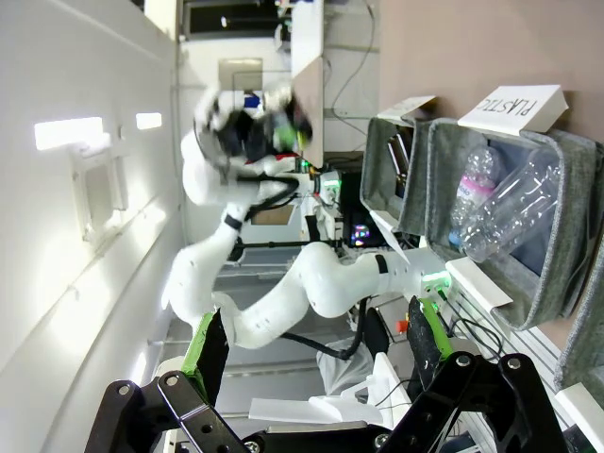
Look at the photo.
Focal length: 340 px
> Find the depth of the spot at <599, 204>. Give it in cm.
27 cm
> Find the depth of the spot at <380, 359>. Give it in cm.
112 cm
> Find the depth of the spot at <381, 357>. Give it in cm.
112 cm
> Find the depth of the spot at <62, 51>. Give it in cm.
189 cm
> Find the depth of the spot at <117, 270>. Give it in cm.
285 cm
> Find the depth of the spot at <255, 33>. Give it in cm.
494 cm
